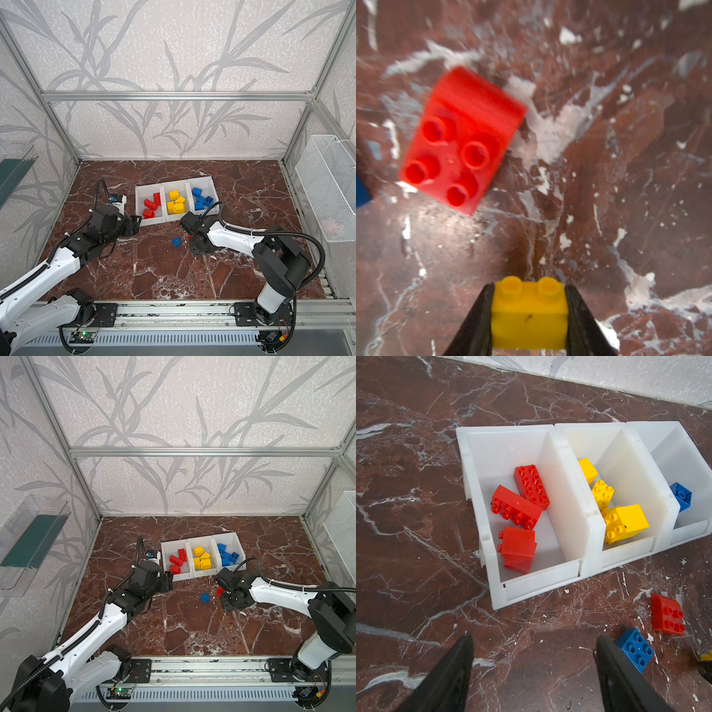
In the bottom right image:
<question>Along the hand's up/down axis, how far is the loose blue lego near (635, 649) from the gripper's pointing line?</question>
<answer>Down: 0.130 m.</answer>
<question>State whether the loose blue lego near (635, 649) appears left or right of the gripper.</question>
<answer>Right.</answer>
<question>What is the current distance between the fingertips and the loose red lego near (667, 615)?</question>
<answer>~0.252 m.</answer>
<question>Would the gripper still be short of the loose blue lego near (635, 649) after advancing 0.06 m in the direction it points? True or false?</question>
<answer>True.</answer>
